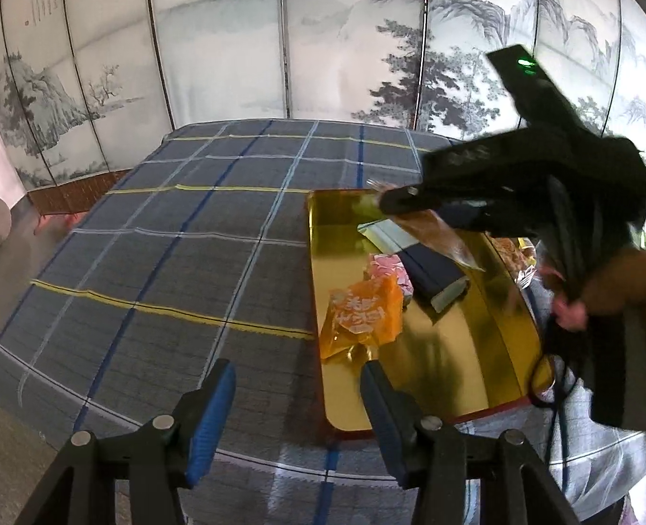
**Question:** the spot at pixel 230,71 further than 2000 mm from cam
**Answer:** No.

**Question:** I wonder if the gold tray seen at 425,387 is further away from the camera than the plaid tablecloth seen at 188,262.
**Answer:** No.

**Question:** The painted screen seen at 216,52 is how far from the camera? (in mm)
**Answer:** 893 mm.

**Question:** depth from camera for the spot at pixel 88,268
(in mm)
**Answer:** 289 mm.

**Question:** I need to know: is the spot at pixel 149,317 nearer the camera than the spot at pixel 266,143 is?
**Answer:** Yes.

